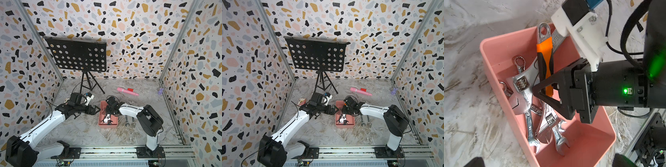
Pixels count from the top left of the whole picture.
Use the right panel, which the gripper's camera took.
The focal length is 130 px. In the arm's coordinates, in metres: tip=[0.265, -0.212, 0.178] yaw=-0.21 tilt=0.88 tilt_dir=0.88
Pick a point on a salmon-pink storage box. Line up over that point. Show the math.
Salmon-pink storage box: at (577, 158)
Spot straight below the gripper: (503, 141)
Offset right in the image ~ 0.126 m
Offset up in the image ~ -0.030 m
Image right, in the arm's axes = (cos(yaw), sin(yaw)) = (cos(-0.21), sin(-0.21)) = (0.978, -0.208)
Image up, in the arm's axes = (-sin(yaw), cos(yaw)) = (0.208, 0.978)
Move = offset right * image right + offset up * image up = 0.126 * (0.978, -0.208) + (-0.030) * (0.208, 0.978) = (0.117, -0.056) m
Target = tip + move = (0.265, -0.212) + (0.117, -0.056) = (0.382, -0.268) m
Length of the move = sqrt(0.117**2 + (-0.056)**2) = 0.130 m
Lined up already (within 0.02 m)? 0.130 >= 0.02, so no
